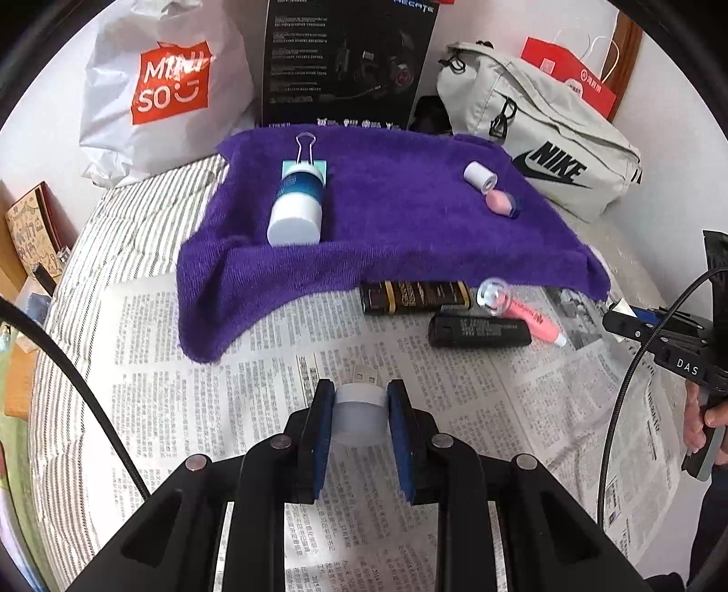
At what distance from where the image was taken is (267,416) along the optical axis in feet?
0.425

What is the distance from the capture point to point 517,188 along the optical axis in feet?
0.981

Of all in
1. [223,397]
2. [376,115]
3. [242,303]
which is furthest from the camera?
[376,115]

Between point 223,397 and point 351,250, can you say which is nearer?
point 223,397

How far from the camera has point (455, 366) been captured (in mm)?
165

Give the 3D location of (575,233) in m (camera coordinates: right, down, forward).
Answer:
(0.311, -0.099, 0.321)

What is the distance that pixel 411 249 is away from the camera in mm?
169

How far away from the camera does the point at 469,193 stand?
29.0cm

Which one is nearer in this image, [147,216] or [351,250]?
[351,250]

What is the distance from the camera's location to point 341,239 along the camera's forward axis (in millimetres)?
208

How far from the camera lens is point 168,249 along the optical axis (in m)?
0.188

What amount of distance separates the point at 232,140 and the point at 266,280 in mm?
197

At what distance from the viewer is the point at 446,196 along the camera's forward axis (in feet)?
0.903

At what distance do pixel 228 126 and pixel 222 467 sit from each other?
350 mm

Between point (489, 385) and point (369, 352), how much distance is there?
81 mm

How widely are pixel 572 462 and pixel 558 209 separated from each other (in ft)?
1.244

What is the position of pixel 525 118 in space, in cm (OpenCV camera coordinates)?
(22.3, -25.1, 28.3)

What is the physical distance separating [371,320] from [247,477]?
12.8 centimetres

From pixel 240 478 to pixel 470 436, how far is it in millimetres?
127

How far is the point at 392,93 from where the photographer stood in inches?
12.36

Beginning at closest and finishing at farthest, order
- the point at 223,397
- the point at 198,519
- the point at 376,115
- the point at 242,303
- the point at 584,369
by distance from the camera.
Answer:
the point at 198,519, the point at 223,397, the point at 242,303, the point at 584,369, the point at 376,115

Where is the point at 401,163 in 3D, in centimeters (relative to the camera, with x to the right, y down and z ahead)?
(4.4, -15.7, 30.3)
